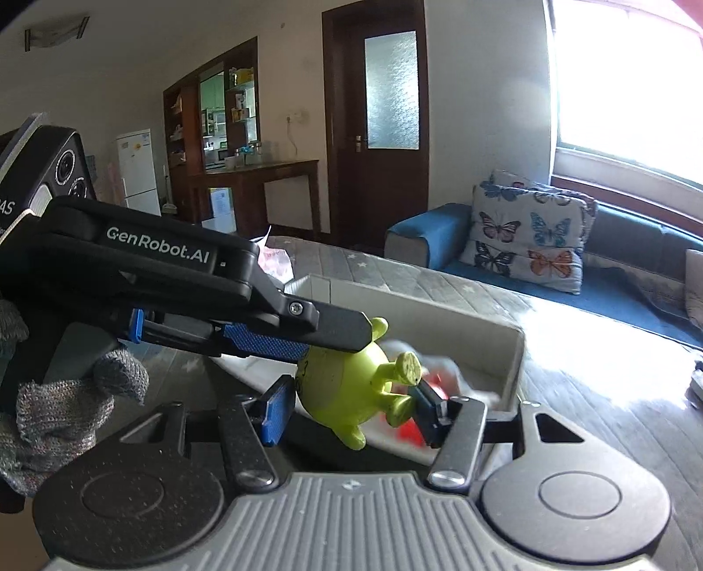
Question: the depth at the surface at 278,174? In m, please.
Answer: About 2.183 m.

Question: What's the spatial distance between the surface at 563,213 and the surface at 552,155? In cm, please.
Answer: About 53.4 cm.

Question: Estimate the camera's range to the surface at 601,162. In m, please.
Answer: About 1.568 m.

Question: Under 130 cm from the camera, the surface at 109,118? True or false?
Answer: False.

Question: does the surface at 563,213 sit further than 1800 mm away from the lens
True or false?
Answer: False.

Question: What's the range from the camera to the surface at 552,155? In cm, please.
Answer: About 146.9 cm.

